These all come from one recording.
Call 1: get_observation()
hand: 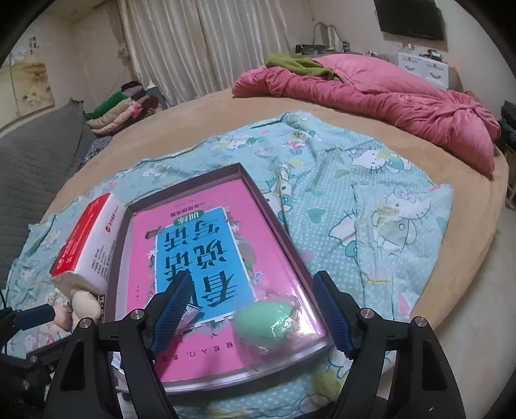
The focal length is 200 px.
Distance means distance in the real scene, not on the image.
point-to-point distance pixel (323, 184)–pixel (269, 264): 15.9 centimeters
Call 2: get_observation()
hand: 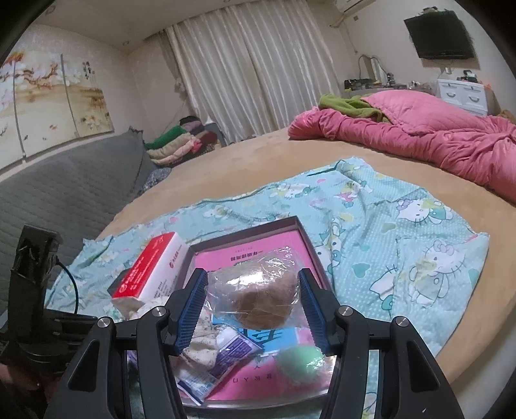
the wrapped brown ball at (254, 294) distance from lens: 10.7 centimeters
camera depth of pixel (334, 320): 7.1 centimeters
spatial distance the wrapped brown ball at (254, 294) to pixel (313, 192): 43.1 centimeters
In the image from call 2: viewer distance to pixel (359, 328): 6.3 centimeters
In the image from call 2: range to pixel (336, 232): 30.1 centimeters
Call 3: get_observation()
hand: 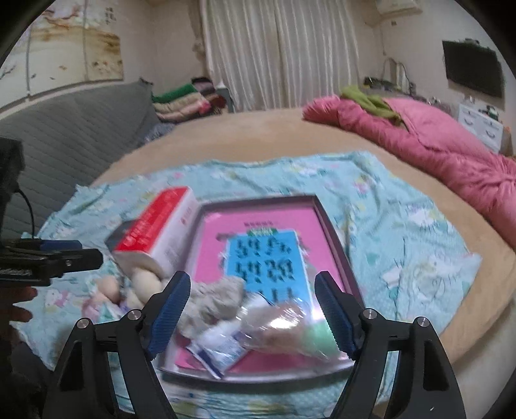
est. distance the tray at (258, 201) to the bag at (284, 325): 26.2 centimeters
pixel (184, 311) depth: 17.9 centimeters
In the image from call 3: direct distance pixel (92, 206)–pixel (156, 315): 72.2 centimeters
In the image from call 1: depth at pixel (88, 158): 100.1 centimeters
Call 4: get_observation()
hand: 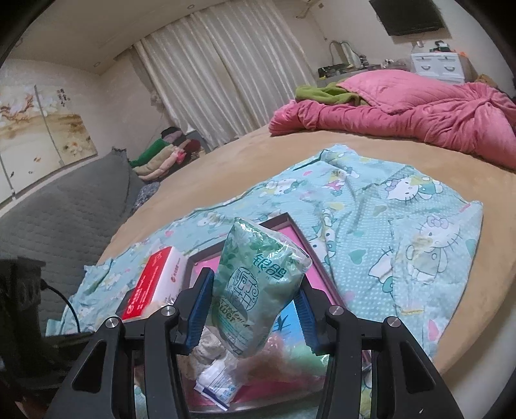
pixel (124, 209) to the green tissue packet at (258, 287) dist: 157.0 centimeters
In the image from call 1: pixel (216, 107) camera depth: 92.4 centimeters
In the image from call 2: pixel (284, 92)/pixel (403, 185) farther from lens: pixel (284, 92)
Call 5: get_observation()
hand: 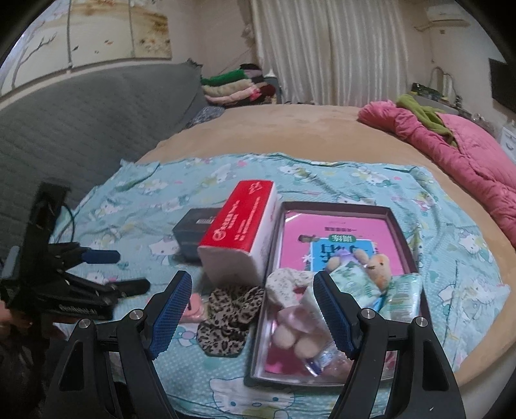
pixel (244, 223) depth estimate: 26.3 centimeters
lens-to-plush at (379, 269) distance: 22.3 centimeters
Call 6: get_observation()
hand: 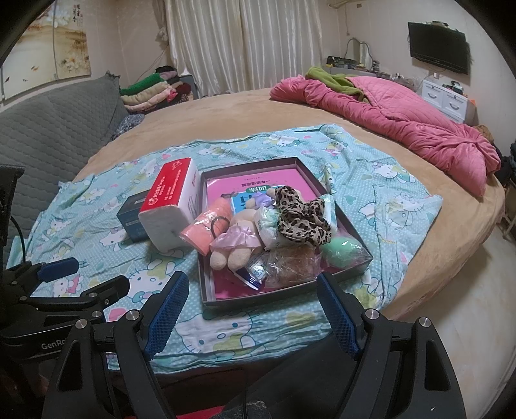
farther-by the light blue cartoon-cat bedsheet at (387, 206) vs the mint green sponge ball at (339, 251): 9.9 centimeters
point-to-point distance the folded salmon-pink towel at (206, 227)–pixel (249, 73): 292.3 centimeters
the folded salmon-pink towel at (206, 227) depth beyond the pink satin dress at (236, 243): 3.8 centimeters
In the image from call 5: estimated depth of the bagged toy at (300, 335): 16.3 centimeters
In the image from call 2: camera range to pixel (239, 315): 10.9 centimeters
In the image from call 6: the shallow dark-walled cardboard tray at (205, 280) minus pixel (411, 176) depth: -14.6 centimeters
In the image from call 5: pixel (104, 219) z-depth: 45.7 centimeters
